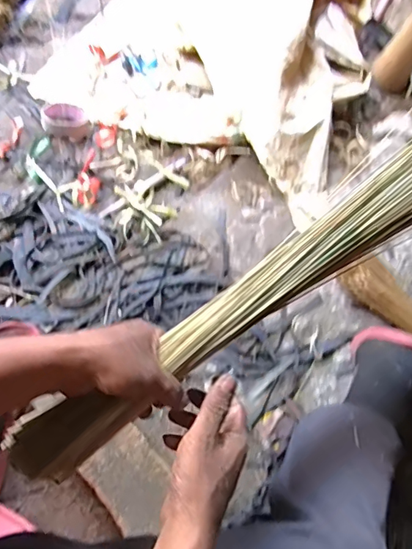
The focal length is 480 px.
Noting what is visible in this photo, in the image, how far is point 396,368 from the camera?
75.8 centimetres

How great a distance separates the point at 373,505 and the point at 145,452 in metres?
0.321

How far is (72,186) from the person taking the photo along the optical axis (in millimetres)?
923

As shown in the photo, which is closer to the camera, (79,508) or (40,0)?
(79,508)

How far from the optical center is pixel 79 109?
100.2 cm

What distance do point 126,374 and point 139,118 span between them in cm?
74.2

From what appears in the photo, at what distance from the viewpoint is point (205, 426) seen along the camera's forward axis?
433 millimetres

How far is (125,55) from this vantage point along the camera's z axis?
106.8 centimetres

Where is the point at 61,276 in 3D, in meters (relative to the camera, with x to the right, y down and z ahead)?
(-0.257, 0.003, 0.850)

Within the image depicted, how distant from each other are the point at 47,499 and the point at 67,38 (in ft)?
3.188

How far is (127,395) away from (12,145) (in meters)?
0.734

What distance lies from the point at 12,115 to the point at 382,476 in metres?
0.967

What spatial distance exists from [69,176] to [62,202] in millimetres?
84

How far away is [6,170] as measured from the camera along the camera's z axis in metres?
0.968

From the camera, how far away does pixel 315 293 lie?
847mm

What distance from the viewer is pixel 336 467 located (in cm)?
59.4

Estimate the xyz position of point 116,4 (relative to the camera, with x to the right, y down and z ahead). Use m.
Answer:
(-0.211, -0.637, 1.119)

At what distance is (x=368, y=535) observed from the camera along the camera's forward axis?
0.527m

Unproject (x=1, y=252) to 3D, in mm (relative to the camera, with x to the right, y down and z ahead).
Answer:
(-385, -42, 900)

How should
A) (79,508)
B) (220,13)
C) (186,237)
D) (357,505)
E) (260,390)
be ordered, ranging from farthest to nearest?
1. (220,13)
2. (186,237)
3. (260,390)
4. (79,508)
5. (357,505)

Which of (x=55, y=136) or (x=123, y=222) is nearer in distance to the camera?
(x=123, y=222)

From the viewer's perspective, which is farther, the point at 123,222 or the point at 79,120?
the point at 79,120

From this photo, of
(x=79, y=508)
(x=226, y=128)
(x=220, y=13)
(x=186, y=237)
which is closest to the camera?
(x=79, y=508)
